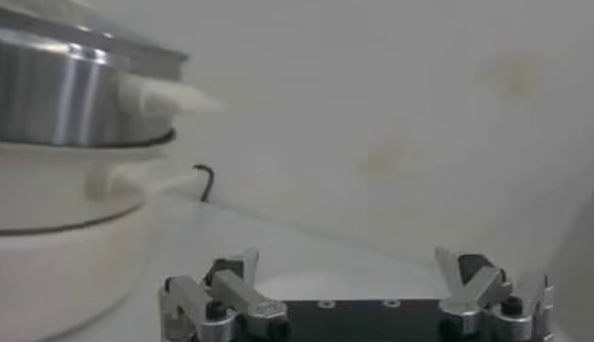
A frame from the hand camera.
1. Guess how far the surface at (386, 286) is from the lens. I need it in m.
roughly 0.579 m
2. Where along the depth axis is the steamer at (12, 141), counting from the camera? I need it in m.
roughly 0.272 m
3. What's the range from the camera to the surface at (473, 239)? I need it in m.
roughly 0.710 m
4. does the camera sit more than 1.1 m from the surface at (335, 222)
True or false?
false
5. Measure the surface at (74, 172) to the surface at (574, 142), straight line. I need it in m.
roughly 0.689 m
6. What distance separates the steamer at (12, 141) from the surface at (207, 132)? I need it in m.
roughly 0.429 m
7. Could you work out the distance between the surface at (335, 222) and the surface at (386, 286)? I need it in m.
roughly 0.161 m
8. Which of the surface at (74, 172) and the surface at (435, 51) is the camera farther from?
the surface at (435, 51)
